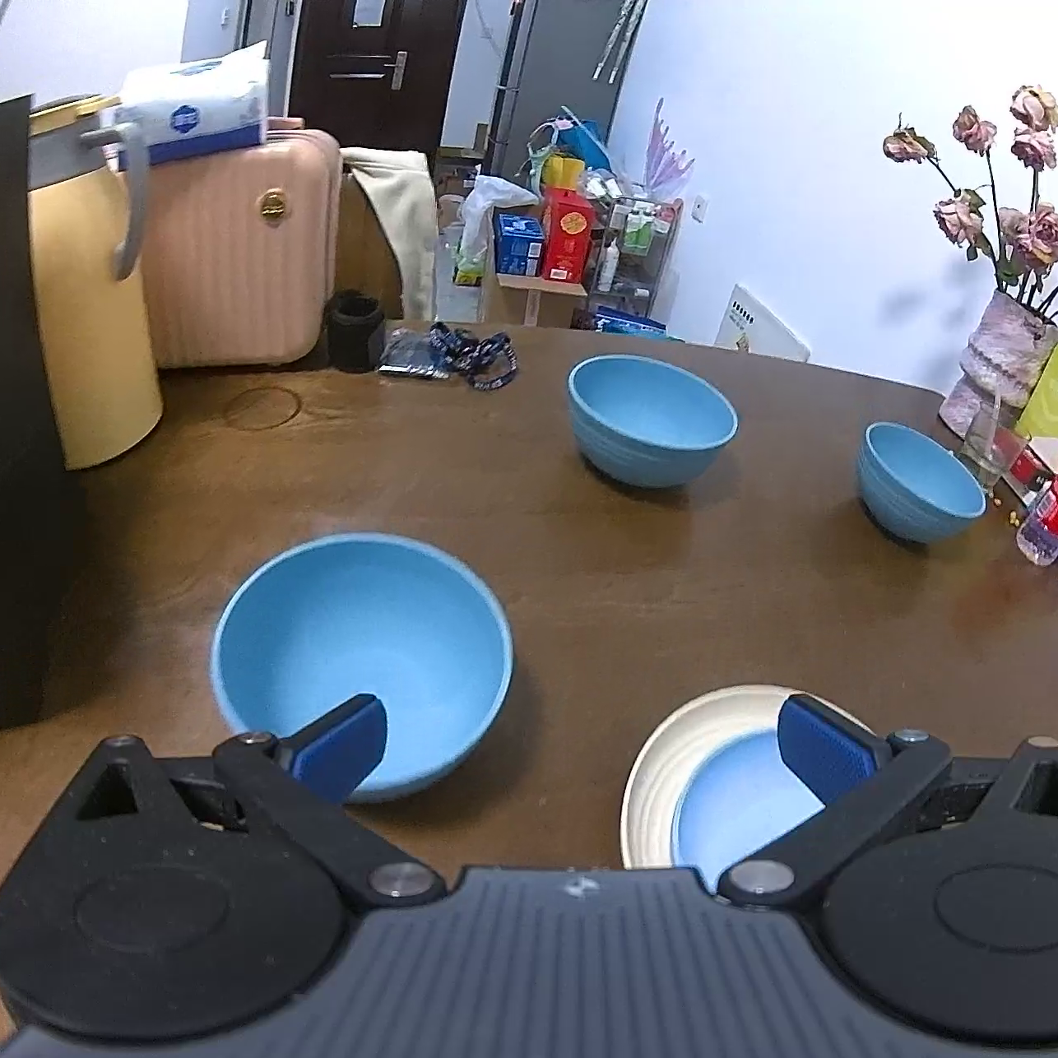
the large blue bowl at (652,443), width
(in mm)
About 132 mm
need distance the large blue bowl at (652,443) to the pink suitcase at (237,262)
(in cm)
About 43 cm
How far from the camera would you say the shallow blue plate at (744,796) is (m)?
About 0.33 m
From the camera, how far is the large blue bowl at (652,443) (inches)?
About 18 in
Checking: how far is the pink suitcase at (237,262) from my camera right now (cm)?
About 47 cm
